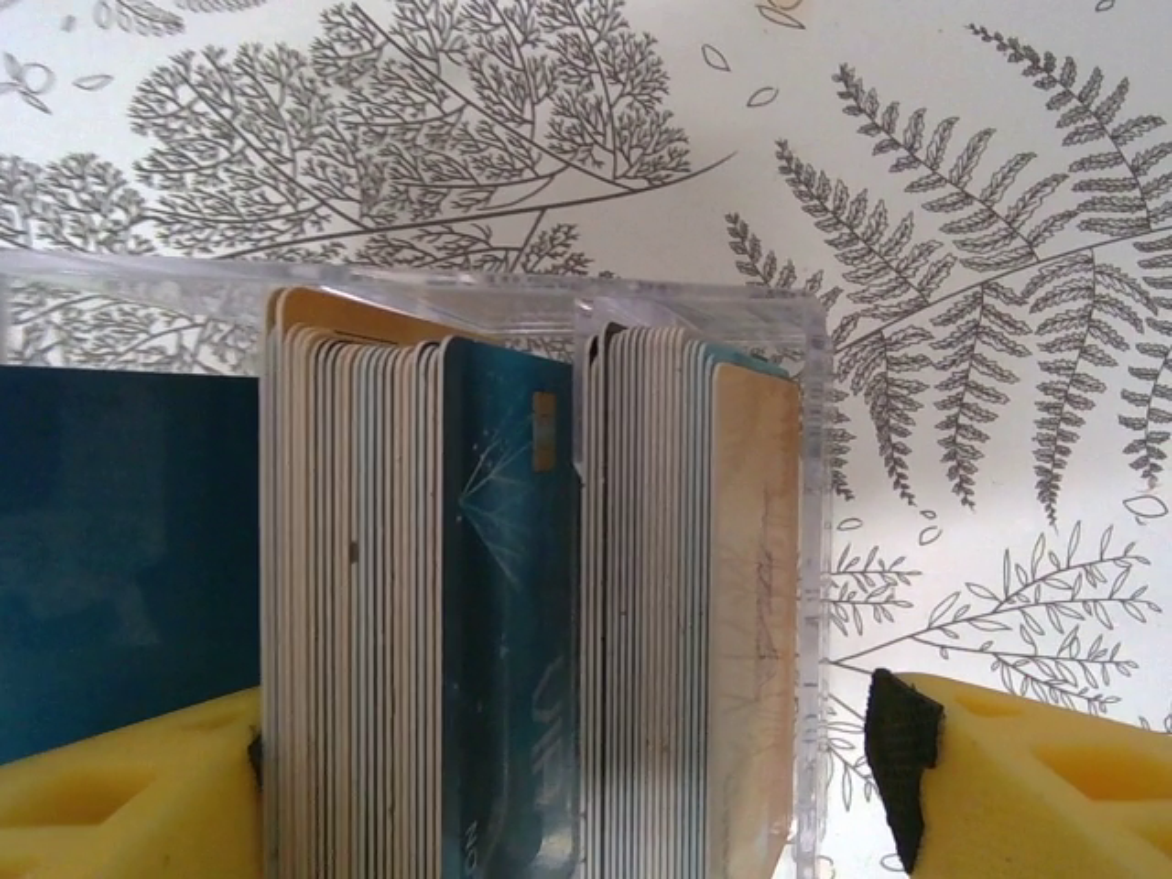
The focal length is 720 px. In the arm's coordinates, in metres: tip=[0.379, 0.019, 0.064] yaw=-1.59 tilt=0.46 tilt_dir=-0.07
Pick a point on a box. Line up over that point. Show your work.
Box: pixel (213, 297)
Spot straight below the gripper: (600, 711)
Error right in the image ≈ -0.073 m
Error up in the image ≈ 0.066 m
Image right, in the arm's axes = (cos(yaw), sin(yaw)) = (cos(-1.59), sin(-1.59)) = (-0.019, -1.000)
Image up, in the arm's axes = (-sin(yaw), cos(yaw)) = (1.000, -0.019)
Move = error right * image right + error up * image up = -0.073 * (-0.019, -1.000) + 0.066 * (1.000, -0.019) = (0.067, 0.072) m
Target = tip + move = (0.379, 0.019) + (0.067, 0.072) = (0.446, 0.091) m
Distance to move = sqrt(0.067^2 + 0.072^2) = 0.098 m
Lined up already (within 0.02 m)? 0.098 >= 0.02, so no
